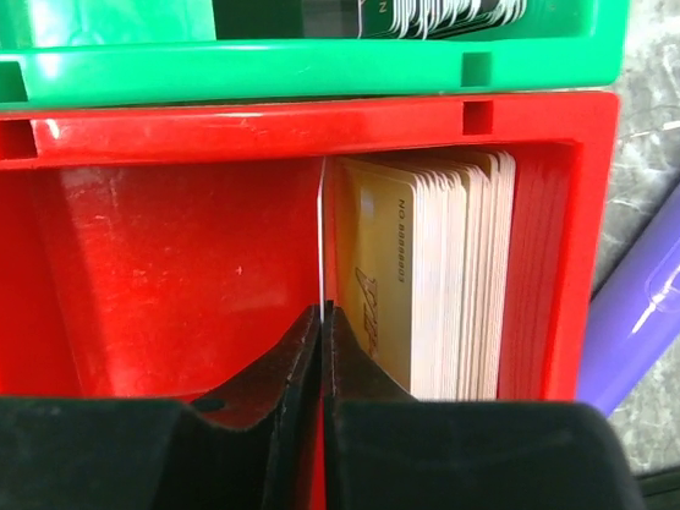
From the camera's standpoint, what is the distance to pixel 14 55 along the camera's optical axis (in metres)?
0.08

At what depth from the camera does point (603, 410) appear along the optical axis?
7.85 inches

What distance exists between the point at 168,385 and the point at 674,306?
202mm

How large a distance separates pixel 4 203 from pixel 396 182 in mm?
116

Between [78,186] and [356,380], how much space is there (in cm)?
12.4

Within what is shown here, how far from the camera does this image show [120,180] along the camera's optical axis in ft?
0.53

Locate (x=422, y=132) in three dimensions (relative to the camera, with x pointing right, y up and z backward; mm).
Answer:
(17, 25, -99)

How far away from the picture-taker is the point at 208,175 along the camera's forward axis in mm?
167

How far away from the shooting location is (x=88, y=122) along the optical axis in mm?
86

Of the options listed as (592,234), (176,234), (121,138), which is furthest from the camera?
(176,234)

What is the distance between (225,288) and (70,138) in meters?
0.10

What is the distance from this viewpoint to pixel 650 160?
20.3 cm

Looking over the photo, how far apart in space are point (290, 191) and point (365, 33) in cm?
6.5

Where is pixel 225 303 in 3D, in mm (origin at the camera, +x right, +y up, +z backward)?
(-43, -18, -182)

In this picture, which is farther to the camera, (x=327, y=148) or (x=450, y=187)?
(x=450, y=187)

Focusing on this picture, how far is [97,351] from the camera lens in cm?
17.8

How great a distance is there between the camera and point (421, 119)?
0.323 feet

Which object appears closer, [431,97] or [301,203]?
[431,97]

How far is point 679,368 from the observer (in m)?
0.24

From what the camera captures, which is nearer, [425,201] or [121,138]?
[121,138]

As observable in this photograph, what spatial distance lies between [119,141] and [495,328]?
113mm

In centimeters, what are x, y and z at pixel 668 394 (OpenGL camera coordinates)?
(17.1, -7.3, -24.7)

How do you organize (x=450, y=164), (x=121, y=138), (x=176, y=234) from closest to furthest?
(x=121, y=138) < (x=450, y=164) < (x=176, y=234)
